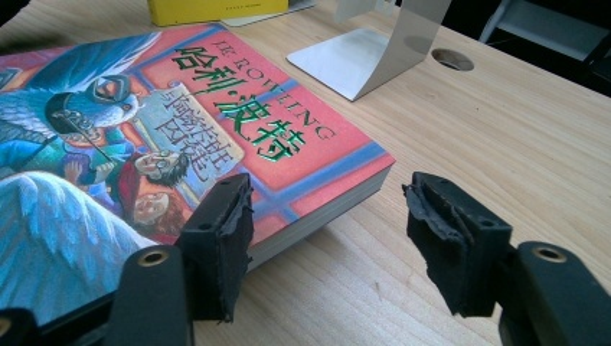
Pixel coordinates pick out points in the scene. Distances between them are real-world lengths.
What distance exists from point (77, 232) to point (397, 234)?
15.5 centimetres

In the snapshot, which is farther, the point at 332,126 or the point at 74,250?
the point at 332,126

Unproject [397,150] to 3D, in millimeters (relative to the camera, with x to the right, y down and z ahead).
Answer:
(69, -17, 234)

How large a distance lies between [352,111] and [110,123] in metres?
0.175

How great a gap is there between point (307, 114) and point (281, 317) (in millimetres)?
98

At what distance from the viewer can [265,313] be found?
0.475ft

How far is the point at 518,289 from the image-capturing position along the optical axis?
6.2 cm

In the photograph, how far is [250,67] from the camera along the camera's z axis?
18.4cm

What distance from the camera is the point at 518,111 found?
0.300 metres

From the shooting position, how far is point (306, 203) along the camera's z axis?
12.1 cm

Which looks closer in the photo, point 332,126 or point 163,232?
point 163,232

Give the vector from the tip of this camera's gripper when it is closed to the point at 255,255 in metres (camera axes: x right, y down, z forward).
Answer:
(-0.025, 0.020, -0.012)

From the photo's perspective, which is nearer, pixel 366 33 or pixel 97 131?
pixel 97 131

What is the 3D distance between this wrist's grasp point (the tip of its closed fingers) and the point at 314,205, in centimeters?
1.2

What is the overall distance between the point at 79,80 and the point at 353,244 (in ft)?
0.551

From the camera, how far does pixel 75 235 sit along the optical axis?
0.335 ft

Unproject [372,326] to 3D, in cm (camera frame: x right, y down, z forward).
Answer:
(3.2, 7.3, 14.8)

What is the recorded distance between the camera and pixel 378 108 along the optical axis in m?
0.266

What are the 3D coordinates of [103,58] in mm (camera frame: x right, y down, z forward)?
(-113, -64, 174)

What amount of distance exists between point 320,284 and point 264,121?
86 mm

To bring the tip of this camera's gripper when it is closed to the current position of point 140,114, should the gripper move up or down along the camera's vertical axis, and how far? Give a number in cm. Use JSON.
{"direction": "up", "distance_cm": 3.4}

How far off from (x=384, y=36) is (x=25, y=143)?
1.127 ft

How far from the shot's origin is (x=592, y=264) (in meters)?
0.192

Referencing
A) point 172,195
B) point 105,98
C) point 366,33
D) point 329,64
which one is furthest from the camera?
point 366,33

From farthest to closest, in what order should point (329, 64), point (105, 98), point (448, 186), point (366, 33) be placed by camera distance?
point (366, 33) > point (329, 64) > point (105, 98) > point (448, 186)

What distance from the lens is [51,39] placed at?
260 millimetres

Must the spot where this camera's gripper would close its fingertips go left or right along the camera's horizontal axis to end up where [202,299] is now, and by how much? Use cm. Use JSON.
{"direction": "left", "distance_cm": 3.2}
